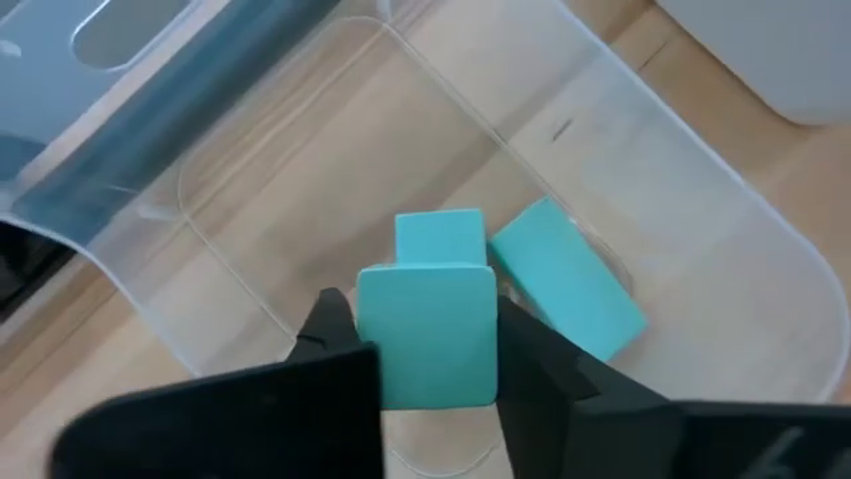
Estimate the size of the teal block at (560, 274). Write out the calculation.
Real size ≈ 5.9 cm
Edges: (517, 218), (619, 350)
Apparent size = √((619 − 517)² + (350 − 218)²) = 167 px
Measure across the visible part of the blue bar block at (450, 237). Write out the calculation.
Real size ≈ 3.0 cm
Edges: (396, 237), (486, 237)
Apparent size = 486 − 396 = 90 px
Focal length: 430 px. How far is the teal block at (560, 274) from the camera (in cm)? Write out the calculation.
Depth = focal length × real size / apparent size = 430 × 5.9 / 167 = 15.2 cm
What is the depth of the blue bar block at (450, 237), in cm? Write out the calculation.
Depth = focal length × real size / apparent size = 430 × 3.0 / 90 = 14.3 cm
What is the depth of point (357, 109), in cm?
18.3
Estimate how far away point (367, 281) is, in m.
0.096
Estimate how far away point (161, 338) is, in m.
0.182
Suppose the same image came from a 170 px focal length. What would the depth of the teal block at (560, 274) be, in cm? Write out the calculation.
Depth = focal length × real size / apparent size = 170 × 5.9 / 167 = 6.0 cm
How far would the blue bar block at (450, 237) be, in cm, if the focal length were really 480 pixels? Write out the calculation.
Depth = focal length × real size / apparent size = 480 × 3.0 / 90 = 16.0 cm
